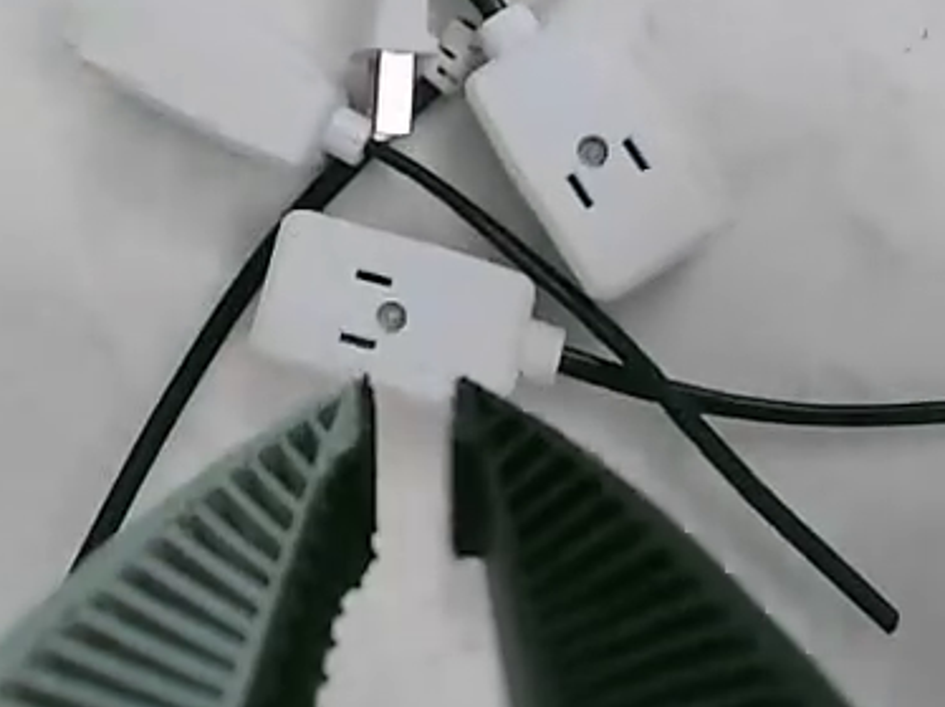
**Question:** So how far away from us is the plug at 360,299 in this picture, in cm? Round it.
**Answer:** about 20 cm

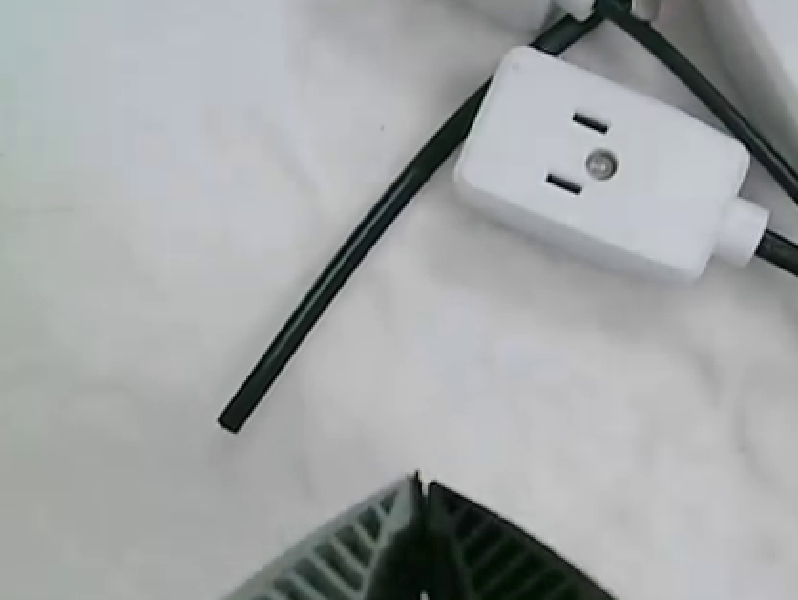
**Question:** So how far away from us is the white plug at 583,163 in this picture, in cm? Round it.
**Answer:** about 15 cm

